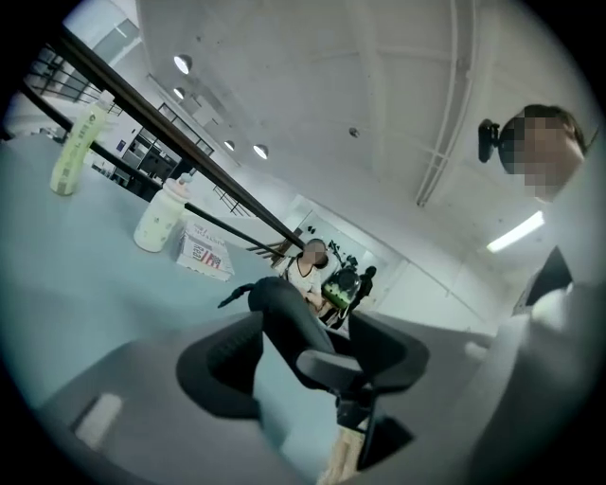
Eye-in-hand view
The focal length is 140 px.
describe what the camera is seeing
A tilted fisheye view over a dark gripper shows a pale blue-green table with two bottles and a small box, with people and ceiling lights in a white-walled room beyond.
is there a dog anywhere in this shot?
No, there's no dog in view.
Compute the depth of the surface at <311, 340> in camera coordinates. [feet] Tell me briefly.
Roughly 0.5 ft from the viewpoint.
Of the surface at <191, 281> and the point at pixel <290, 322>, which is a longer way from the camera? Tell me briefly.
It would be the surface at <191, 281>.
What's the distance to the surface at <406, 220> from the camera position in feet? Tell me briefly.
About 9.8 ft from the camera.
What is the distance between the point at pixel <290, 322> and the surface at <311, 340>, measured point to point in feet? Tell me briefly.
Roughly 0.1 ft.
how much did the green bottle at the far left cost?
The photo doesn't show what that bottle cost, so I can't tell.
